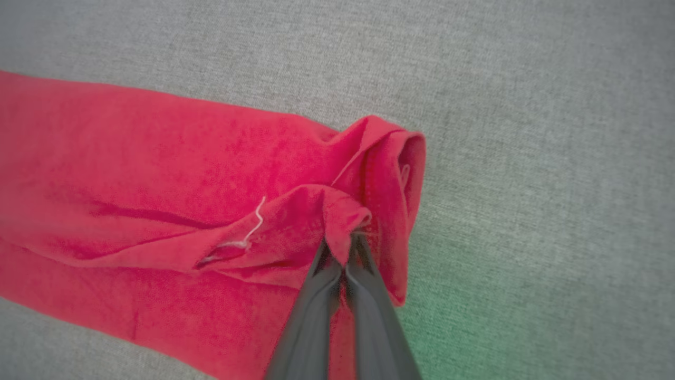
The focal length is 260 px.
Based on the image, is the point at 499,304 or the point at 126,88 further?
the point at 126,88

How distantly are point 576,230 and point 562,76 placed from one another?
75mm

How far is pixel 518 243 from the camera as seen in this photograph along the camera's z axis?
0.107m

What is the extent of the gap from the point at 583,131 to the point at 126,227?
0.218 meters

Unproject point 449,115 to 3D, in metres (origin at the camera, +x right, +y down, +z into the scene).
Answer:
(0.052, -0.034, 0.121)

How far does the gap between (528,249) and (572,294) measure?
24mm

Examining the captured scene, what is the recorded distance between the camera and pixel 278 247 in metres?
0.108

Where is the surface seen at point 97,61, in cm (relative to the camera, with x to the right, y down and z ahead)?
(-14.8, -7.9, 15.2)

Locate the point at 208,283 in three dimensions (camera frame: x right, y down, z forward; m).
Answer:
(-0.059, 0.043, 0.116)

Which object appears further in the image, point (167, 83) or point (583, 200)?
point (167, 83)

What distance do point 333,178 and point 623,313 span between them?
0.130 metres

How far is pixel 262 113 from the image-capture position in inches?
4.87

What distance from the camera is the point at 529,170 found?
113 mm

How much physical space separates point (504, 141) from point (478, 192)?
28 millimetres

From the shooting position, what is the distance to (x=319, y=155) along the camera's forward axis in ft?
0.362

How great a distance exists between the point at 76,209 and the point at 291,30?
146 millimetres

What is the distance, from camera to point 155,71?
144 millimetres

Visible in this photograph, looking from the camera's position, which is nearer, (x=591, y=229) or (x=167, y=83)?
(x=591, y=229)

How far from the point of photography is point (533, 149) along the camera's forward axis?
0.376 ft

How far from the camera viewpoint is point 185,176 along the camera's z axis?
0.401 feet

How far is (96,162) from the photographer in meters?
0.128
